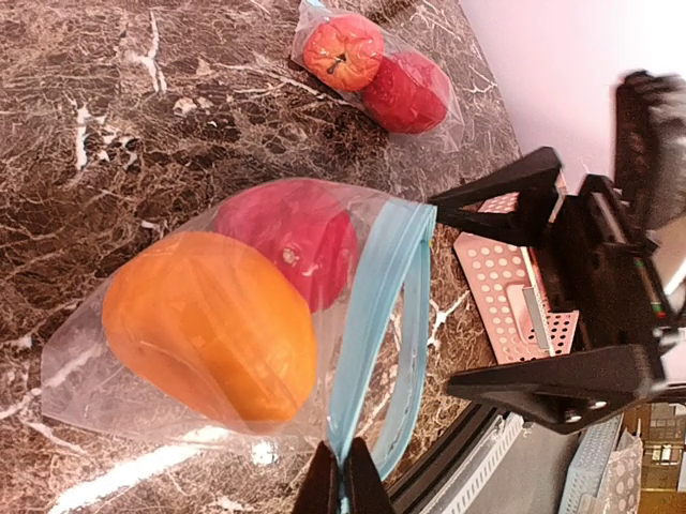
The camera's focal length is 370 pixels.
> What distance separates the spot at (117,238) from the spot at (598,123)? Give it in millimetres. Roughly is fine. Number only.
764
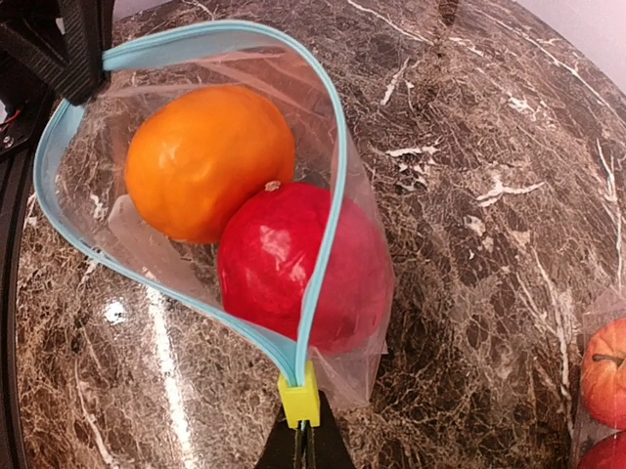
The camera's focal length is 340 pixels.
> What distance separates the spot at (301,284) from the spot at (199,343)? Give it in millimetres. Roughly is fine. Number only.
97
